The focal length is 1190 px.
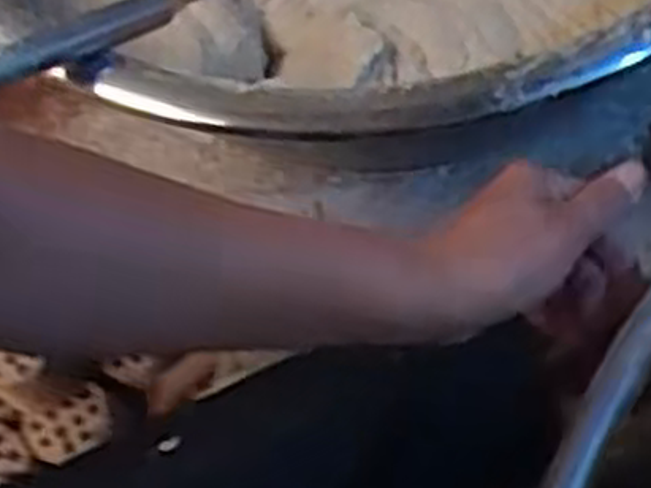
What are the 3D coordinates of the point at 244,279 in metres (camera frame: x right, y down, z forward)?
(-0.032, 0.014, 0.485)

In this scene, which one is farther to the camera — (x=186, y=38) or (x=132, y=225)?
(x=186, y=38)

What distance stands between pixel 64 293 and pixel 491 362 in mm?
289

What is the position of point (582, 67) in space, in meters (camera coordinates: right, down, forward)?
(0.128, -0.088, 0.589)

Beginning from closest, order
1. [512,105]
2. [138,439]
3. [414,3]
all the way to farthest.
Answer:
[512,105], [138,439], [414,3]

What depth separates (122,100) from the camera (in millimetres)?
631

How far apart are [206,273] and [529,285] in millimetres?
137

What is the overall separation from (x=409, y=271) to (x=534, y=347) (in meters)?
0.213

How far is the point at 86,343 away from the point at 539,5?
381 millimetres

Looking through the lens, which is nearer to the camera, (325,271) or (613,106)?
(325,271)

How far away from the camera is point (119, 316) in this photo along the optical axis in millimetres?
495

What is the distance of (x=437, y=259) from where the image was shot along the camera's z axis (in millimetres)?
498

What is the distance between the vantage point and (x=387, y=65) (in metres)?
0.730

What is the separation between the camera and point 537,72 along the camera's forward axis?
0.584 metres

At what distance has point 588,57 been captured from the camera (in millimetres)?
592

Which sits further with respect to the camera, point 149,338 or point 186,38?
point 186,38

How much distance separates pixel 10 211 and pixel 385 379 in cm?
30.2

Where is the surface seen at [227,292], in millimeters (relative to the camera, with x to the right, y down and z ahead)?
(-40, 20, 489)

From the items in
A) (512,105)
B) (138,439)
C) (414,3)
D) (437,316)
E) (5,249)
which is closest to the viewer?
(5,249)

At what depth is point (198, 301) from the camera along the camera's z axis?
1.619 ft

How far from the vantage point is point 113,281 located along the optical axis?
19.02 inches

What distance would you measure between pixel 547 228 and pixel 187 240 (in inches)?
6.05

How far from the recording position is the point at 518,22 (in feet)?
2.406
